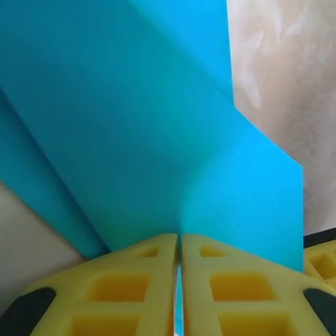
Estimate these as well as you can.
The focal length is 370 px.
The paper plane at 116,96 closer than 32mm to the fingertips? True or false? false
